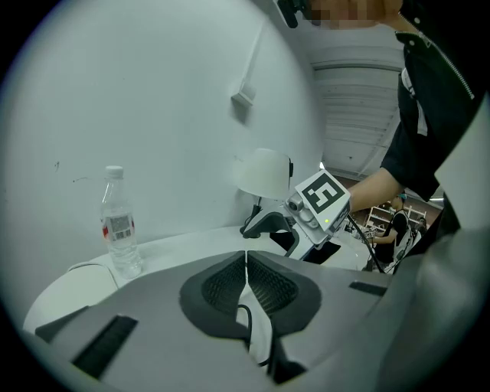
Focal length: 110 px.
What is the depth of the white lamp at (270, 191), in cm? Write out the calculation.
True span ≈ 17.4 cm
Opposite edges: (243, 191), (289, 191)
Apparent span = 289 − 243 = 46 px
Depth = focal length × true span / apparent span = 110 × 17.4 / 46 = 41.6 cm
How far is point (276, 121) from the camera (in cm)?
59.9
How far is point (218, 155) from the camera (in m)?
0.41
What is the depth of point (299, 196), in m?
0.19
